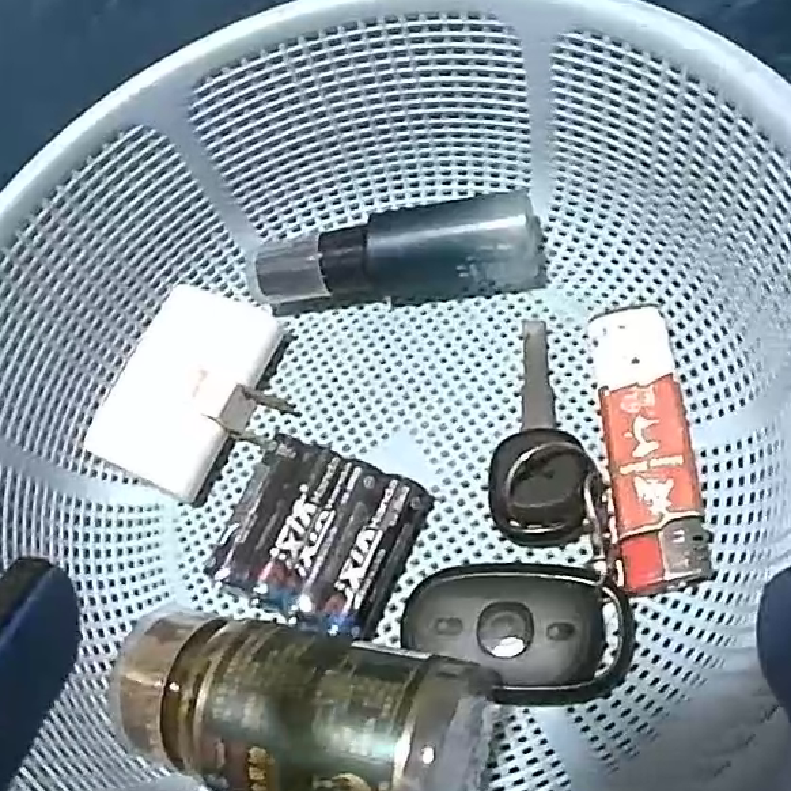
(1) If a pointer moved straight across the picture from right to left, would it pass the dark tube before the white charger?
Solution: Yes.
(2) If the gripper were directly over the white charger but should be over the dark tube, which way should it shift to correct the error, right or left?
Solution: Right.
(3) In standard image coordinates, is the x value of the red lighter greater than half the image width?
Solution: Yes.
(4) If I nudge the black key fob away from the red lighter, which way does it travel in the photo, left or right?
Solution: Left.
